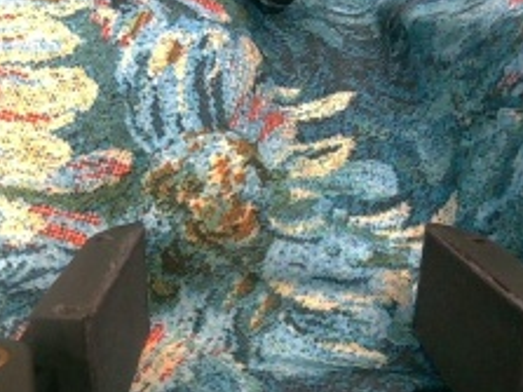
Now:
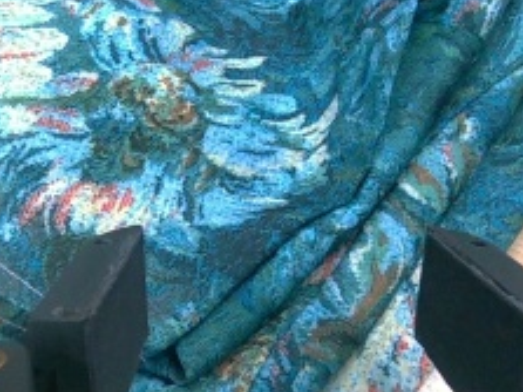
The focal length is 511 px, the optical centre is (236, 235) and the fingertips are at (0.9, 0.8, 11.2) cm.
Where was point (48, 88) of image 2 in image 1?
[62, 175]
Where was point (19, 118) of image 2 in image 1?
[19, 221]
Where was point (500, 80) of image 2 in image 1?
out of view
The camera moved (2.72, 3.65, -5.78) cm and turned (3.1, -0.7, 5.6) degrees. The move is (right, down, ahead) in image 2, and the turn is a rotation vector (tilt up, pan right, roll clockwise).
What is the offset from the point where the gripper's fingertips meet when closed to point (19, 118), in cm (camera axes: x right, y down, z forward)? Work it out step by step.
Same point in image 1: (19, 221)
Lens distortion: small
With the camera's turn undone = (19, 221) rotated by (-3.1, 0.7, -5.6) degrees = (27, 269)
Parallax in y = 269 − 118 = 151 px
Pixels from centre = 269 − 235 = 34 px
Depth = (focal length × move down − pixels from centre × move ahead) ÷ parallax = (511 × 3.65 − 34 × (-5.78)) ÷ 151 = (1865.15 − (-196.52)) ÷ 151 = 2061.67 ÷ 151 = 13.7 cm
Right of the camera = (x − centre x) × depth ÷ focal length = (19 − 236) × 13.7 ÷ 511 = -5.8 cm
Down from the camera = (y − centre y) × depth ÷ focal length = (118 − 235) × 13.7 ÷ 511 = -3.1 cm
Offset = (right, down, depth) − fingertips = (-5.8, -3.1, 13.7) − (0.9, 0.8, 11.2) = (-6.7, -3.9, 2.5) cm
Between the fingers? no
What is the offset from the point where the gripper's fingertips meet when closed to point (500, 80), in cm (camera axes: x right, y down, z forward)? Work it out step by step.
Same point in image 1: out of view, so can't triangulate
Depth ≈ 16.5 cm
Right of the camera = (x − centre x) × depth ÷ focal length = (500 − 236) × 16.5 ÷ 511 = 8.5 cm
Down from the camera = (y − centre y) × depth ÷ focal length = (80 − 235) × 16.5 ÷ 511 = -5.0 cm
Offset = (right, down, depth) − fingertips = (8.5, -5.0, 16.5) − (0.9, 0.8, 11.2) = (7.6, -5.8, 5.3) cm
Between the fingers? no
